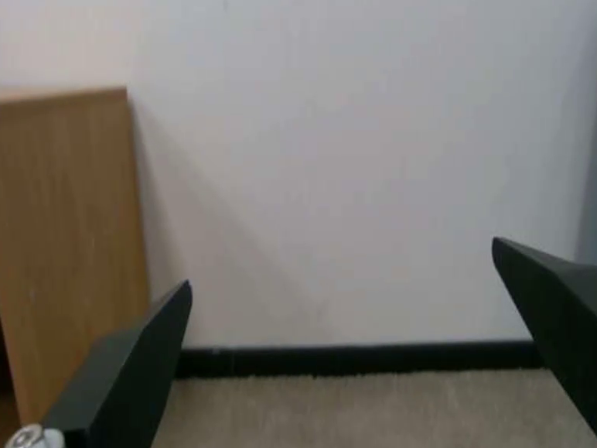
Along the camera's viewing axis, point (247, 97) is 658 mm out.
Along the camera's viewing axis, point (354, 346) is 767 mm out.
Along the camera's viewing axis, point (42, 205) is 453 mm out.
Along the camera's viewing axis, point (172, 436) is 678 mm out.
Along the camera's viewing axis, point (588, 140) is 650 mm out.
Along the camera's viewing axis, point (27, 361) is 432 mm out.
